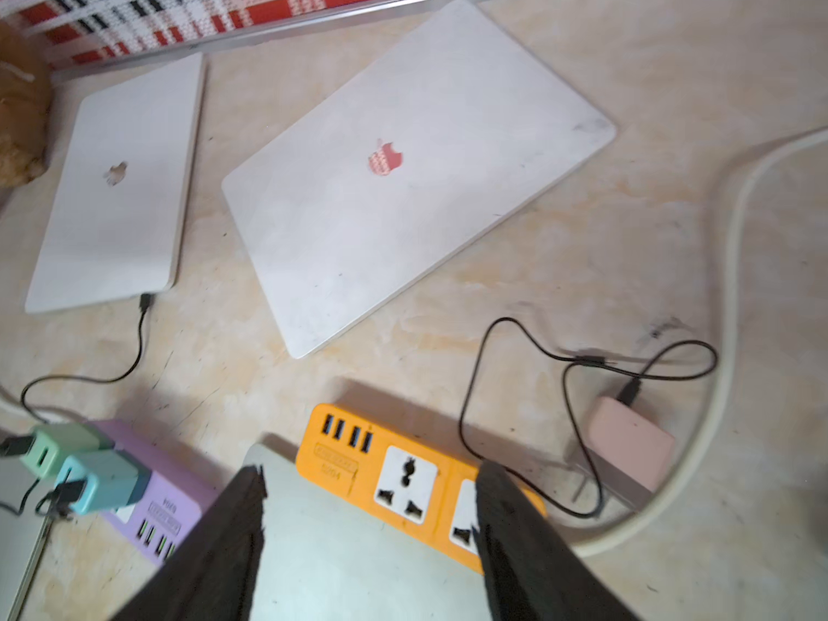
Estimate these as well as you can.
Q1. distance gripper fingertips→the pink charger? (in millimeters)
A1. About 196 mm.

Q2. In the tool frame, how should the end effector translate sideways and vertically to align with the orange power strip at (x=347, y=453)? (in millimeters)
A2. 12 mm to the left, 119 mm down.

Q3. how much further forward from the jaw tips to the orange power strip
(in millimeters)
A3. About 116 mm.

